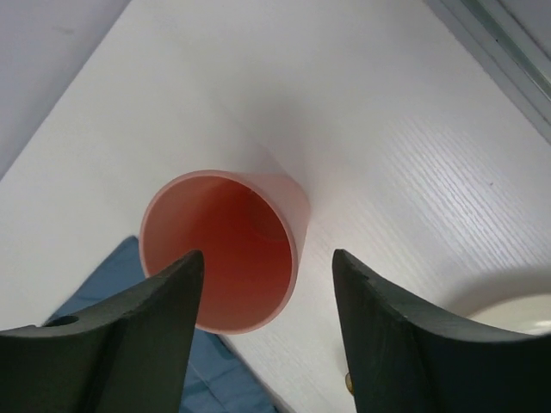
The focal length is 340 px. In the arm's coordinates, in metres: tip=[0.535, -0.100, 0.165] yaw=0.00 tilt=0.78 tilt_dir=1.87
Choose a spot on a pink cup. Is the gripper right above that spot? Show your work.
Pink cup: pixel (245, 219)
Where the gripper would land: (316, 211)
Error right in the image ~ -0.060 m
Error up in the image ~ -0.009 m
Image right, in the arm's axes = (cos(yaw), sin(yaw)) = (cos(0.00), sin(0.00)) = (1.000, 0.000)
Image up, in the arm's axes = (-sin(yaw), cos(yaw)) = (0.000, 1.000)
Move = error right * image right + error up * image up = -0.060 * (1.000, 0.000) + (-0.009) * (0.000, 1.000) = (-0.060, -0.009) m
Goal = tip + move = (0.535, -0.100) + (-0.060, -0.009) = (0.475, -0.109) m
Length of the move = sqrt((-0.060)**2 + (-0.009)**2) = 0.061 m
Lined up (within 0.02 m)? 0.061 >= 0.02, so no
